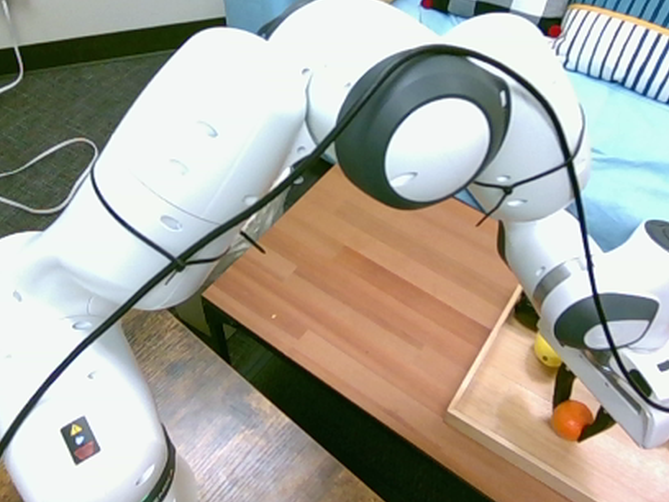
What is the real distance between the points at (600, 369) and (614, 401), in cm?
3.8
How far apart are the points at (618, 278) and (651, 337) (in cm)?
11.1
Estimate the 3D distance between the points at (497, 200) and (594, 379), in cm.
41.5
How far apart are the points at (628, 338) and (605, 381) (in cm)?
14.6
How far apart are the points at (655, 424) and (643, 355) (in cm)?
7.6
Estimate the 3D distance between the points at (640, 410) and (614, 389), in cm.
3.7
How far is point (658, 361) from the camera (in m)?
0.726
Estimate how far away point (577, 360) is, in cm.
83.1
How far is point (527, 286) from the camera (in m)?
0.720
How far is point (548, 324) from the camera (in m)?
0.692
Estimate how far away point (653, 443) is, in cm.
73.6
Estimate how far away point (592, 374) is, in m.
0.810
